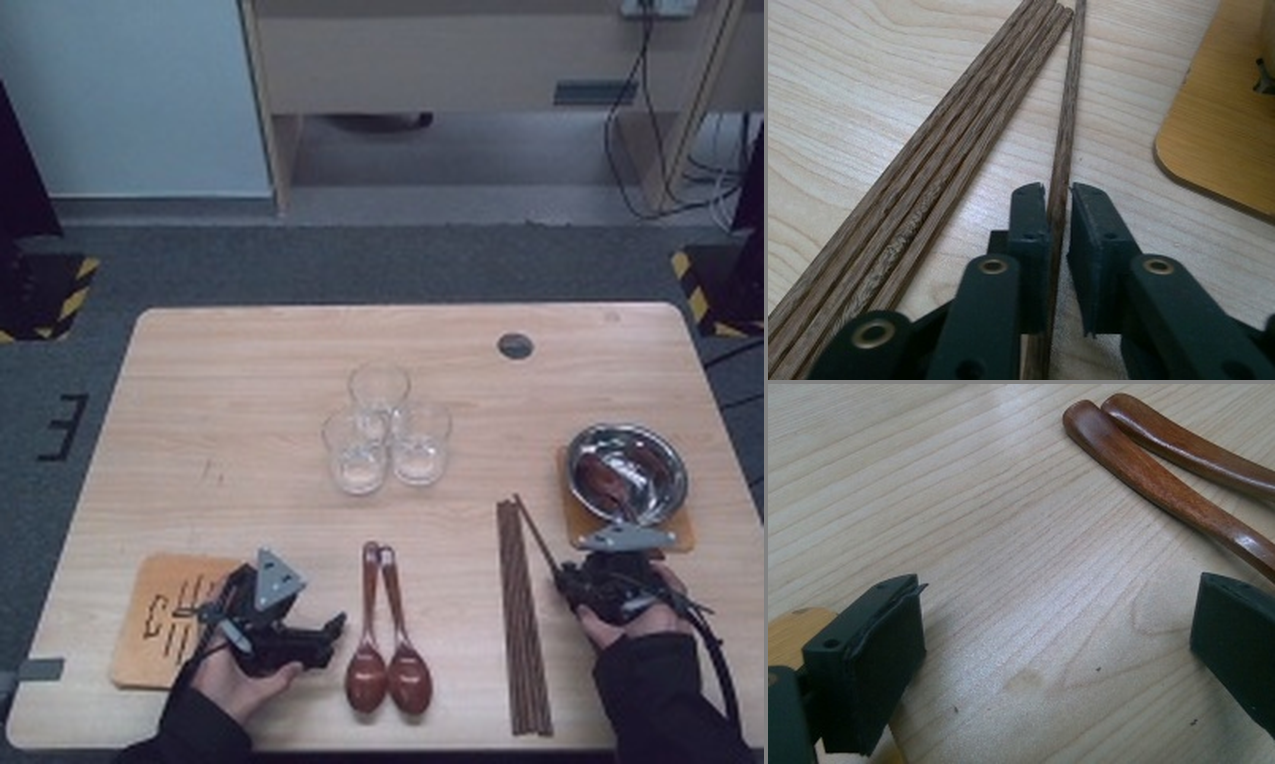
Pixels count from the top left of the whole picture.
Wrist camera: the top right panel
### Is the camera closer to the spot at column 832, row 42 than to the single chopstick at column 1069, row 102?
No

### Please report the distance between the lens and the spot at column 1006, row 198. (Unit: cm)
12.0 cm

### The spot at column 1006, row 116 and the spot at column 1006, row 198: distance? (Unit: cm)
3.3 cm

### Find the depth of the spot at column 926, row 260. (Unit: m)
0.114 m

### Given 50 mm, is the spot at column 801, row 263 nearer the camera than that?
No

